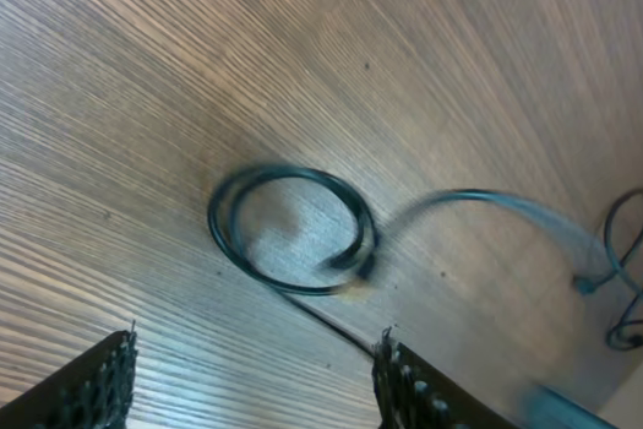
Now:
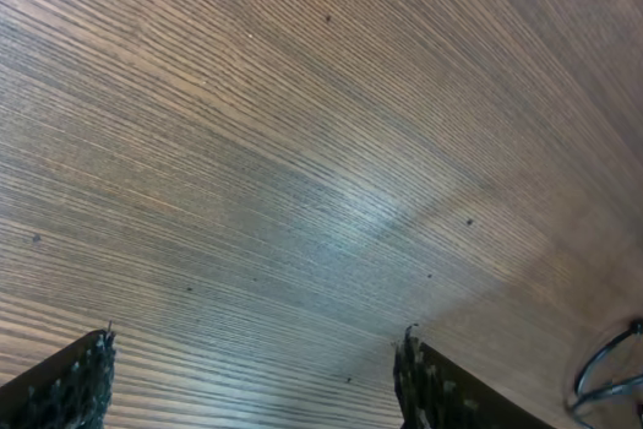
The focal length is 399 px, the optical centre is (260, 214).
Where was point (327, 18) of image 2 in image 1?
[366, 66]
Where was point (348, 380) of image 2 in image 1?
[328, 366]
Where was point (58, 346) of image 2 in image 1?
[102, 311]
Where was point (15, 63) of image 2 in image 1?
[122, 68]
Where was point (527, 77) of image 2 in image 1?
[504, 133]
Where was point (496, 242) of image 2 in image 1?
[460, 262]
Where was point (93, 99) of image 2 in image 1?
[177, 106]
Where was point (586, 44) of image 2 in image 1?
[549, 113]
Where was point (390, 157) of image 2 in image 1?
[393, 183]
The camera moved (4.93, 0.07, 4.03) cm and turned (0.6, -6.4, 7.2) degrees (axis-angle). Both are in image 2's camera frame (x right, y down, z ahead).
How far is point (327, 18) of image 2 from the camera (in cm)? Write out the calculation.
In image 1: (366, 66)
Lens distortion: small
Without the rotation = (366, 66) rotated by (-0.6, 6.4, -7.2) degrees = (395, 50)
Shift in x = 395 - 327 = 68 px
Pixels from centre = 395 - 260 = 135 px
Depth = (focal length · move right - pixels from centre · move ahead) / shift = (399 · 4.93 - 135 · 4.03) / 68 = (1967.07 - 544.05) / 68 = 1423.02 / 68 = 20.9 cm
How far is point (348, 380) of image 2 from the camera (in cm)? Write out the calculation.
In image 1: (328, 366)
Lens distortion: small
Without the rotation = (328, 366) rotated by (-0.6, 6.4, -7.2) degrees = (395, 362)
Shift in x = 395 - 348 = 47 px
Pixels from centre = 395 - 260 = 135 px
Depth = (focal length · move right - pixels from centre · move ahead) / shift = (399 · 4.93 - 135 · 4.03) / 47 = (1967.07 - 544.05) / 47 = 1423.02 / 47 = 30.3 cm
